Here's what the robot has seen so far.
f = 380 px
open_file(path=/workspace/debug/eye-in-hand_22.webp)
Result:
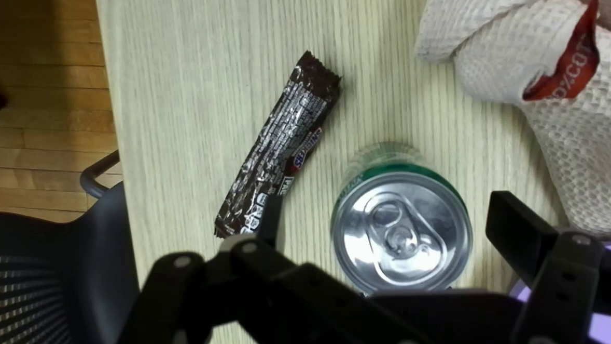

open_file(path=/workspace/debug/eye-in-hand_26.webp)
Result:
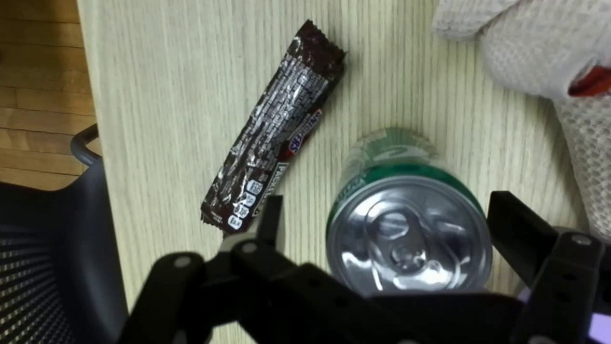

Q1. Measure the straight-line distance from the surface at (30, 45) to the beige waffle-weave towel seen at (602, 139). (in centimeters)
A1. 126.5 cm

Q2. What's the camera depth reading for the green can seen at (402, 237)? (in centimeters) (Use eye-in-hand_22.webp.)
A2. 14.7 cm

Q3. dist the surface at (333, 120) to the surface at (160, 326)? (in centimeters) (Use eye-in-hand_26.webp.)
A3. 16.0 cm

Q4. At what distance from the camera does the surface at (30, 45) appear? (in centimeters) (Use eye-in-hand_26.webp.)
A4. 102.9 cm

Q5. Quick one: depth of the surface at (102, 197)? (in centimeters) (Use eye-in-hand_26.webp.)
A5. 57.7 cm

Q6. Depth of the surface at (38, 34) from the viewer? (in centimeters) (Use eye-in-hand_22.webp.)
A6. 104.5 cm

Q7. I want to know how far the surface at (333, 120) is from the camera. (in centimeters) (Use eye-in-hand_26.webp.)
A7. 22.2 cm

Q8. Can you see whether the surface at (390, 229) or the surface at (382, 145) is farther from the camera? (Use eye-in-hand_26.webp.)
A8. the surface at (382, 145)

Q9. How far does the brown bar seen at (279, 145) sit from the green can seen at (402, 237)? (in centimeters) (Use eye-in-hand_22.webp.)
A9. 10.2 cm

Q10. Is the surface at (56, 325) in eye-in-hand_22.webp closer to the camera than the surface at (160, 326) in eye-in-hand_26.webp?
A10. no

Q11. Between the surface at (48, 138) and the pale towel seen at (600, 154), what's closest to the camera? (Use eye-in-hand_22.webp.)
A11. the pale towel seen at (600, 154)

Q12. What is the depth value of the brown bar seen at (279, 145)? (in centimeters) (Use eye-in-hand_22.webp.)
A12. 22.3 cm

